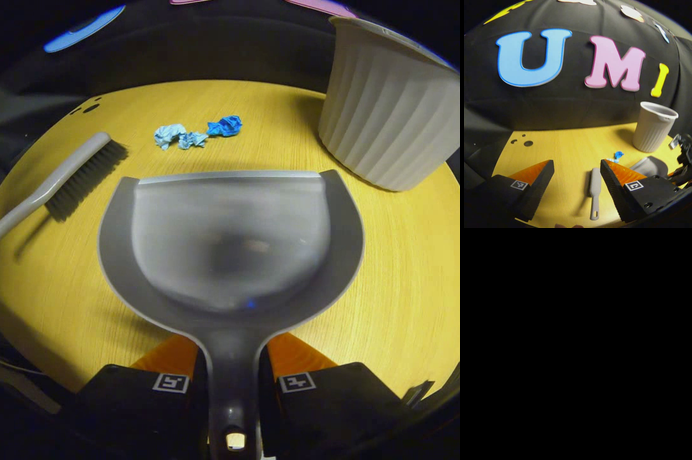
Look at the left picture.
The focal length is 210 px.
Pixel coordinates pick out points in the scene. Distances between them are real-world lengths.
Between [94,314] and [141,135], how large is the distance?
320 millimetres

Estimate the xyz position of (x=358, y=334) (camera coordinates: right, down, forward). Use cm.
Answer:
(12.7, 11.6, 14.6)

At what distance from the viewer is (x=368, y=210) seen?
0.214 m

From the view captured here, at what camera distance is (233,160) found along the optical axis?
255 mm

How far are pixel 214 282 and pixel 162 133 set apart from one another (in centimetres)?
25.0

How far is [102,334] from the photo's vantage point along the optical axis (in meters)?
0.152

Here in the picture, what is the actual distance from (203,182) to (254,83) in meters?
0.472

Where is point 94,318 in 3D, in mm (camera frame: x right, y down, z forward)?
(-143, 103, 161)

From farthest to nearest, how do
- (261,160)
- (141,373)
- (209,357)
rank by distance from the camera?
(261,160)
(209,357)
(141,373)

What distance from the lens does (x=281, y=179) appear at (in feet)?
0.583

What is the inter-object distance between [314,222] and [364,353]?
162 mm

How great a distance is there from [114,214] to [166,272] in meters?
0.072

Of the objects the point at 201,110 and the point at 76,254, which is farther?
the point at 201,110

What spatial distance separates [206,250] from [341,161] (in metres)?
0.229

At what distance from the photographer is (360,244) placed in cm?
12.7

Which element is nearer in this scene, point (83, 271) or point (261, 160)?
point (83, 271)

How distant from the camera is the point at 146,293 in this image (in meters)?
0.138

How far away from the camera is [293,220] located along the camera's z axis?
0.577ft

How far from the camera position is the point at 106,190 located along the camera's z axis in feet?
0.786

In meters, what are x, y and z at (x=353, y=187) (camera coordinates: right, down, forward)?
(0.165, -0.066, 0.232)

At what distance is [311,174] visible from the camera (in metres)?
0.178

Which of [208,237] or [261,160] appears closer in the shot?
[208,237]

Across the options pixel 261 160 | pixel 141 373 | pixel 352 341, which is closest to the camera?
pixel 141 373
